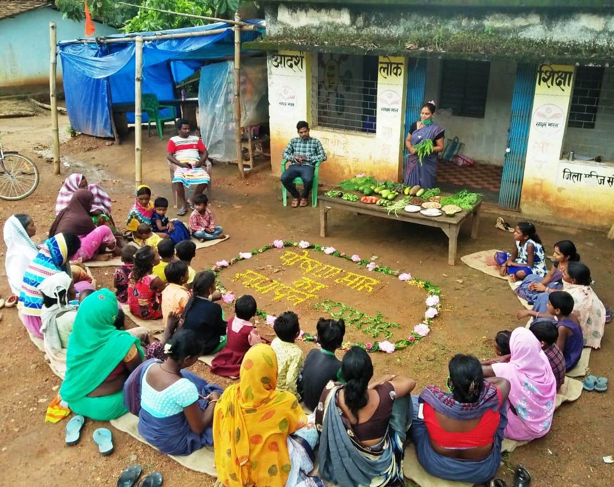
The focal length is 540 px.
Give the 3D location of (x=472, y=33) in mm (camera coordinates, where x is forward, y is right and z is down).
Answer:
(8375, 2548, -3228)

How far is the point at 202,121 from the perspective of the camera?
11.8m

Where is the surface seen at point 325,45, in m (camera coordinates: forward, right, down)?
(9.44, 0.32, -3.44)

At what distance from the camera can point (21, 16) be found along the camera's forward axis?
19.1 metres

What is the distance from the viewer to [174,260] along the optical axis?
20.7 feet

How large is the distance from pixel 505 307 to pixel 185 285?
3.75 metres

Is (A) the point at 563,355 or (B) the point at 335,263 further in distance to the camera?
(B) the point at 335,263

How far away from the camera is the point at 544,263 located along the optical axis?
6.71 metres

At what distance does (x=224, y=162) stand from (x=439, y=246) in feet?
19.8

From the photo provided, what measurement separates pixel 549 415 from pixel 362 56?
9368 mm

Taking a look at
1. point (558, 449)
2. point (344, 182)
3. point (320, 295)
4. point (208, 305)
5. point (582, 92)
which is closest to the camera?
point (558, 449)

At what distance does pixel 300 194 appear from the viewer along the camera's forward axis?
1019cm

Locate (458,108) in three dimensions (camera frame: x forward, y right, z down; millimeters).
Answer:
(11602, 3224, -2871)

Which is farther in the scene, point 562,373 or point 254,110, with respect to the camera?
point 254,110

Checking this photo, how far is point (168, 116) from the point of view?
587 inches

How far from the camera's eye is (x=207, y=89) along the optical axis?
1146 centimetres

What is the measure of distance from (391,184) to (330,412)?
17.9 feet

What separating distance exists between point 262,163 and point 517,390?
8.72 m

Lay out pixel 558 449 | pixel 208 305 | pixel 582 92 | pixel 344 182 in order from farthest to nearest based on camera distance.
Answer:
1. pixel 582 92
2. pixel 344 182
3. pixel 208 305
4. pixel 558 449

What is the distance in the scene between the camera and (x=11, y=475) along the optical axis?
4.23 metres

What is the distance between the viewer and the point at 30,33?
1948 centimetres

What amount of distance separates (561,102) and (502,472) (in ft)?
19.4

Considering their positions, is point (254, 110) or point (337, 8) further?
point (254, 110)
